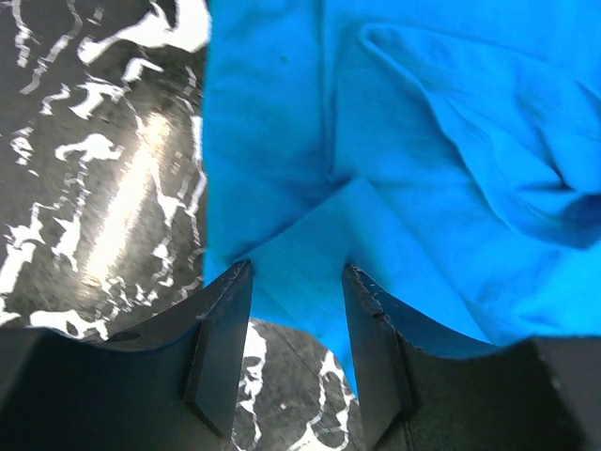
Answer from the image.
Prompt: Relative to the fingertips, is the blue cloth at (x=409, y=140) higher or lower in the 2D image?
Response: higher

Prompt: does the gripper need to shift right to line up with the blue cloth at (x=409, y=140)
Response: yes

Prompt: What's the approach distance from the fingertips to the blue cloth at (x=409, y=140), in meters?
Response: 0.04 m

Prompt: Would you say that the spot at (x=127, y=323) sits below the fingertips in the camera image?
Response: yes

